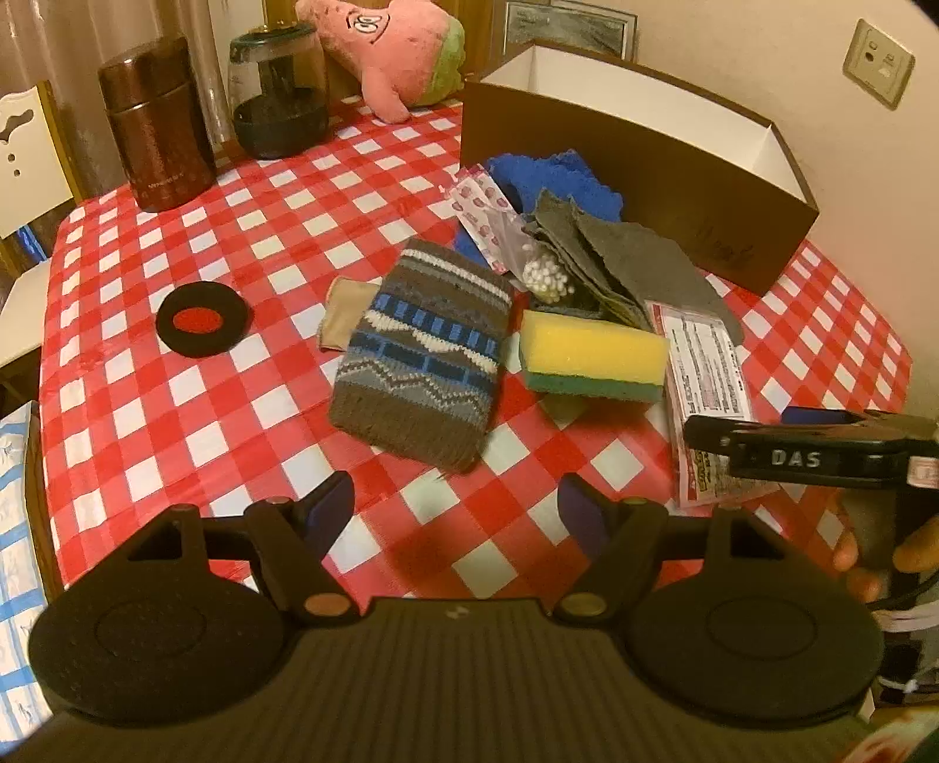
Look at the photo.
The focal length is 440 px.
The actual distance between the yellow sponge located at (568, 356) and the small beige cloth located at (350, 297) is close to 0.15 m.
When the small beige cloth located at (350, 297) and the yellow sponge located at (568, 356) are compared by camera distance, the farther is the small beige cloth.
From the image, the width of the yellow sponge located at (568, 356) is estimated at 0.04 m.
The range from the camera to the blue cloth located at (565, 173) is 0.31 m.
